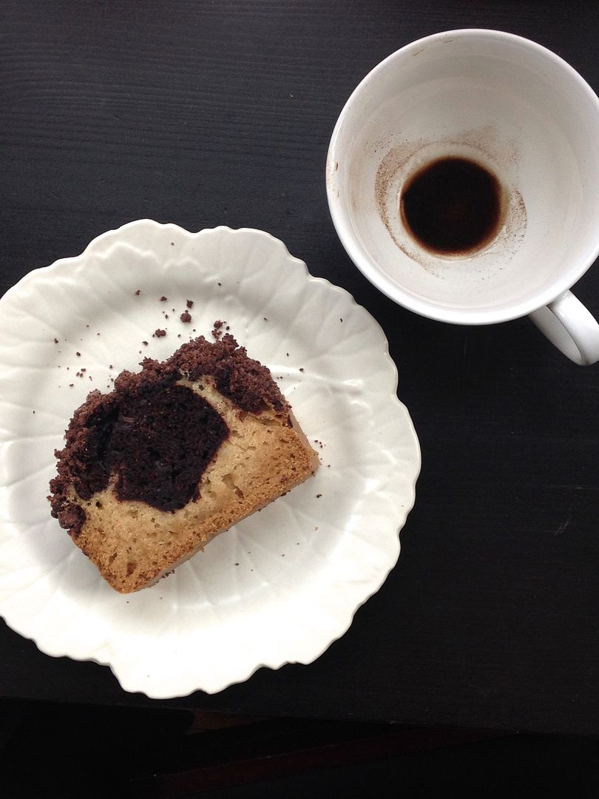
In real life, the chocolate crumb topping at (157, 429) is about 93 mm long.
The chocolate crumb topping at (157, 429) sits 348 mm from the camera.
